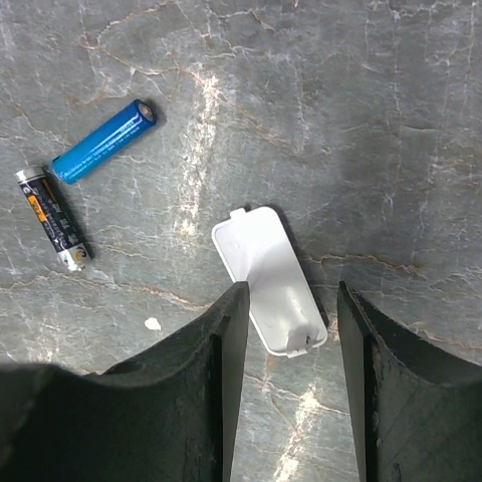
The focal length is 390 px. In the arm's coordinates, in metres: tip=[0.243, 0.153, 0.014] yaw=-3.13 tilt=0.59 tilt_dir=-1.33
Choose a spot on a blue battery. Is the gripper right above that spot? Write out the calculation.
Blue battery: at (137, 117)
Where the gripper would land: (293, 284)
Error right in the picture ≈ -0.051 m
Error up in the picture ≈ 0.063 m
Picture right, in the arm's axes = (cos(yaw), sin(yaw)) = (cos(-3.13), sin(-3.13)) = (-1.000, -0.012)
Picture up, in the arm's axes = (-sin(yaw), cos(yaw)) = (0.012, -1.000)
Move = error right × picture right + error up × picture up = -0.051 × (-1.000, -0.012) + 0.063 × (0.012, -1.000) = (0.052, -0.062) m
Target = tip + move = (0.243, 0.153) + (0.052, -0.062) = (0.295, 0.091) m
Distance to move = √(0.052² + (-0.062)²) = 0.081 m
Lined up (within 0.02 m)? 0.081 ≥ 0.02, so no
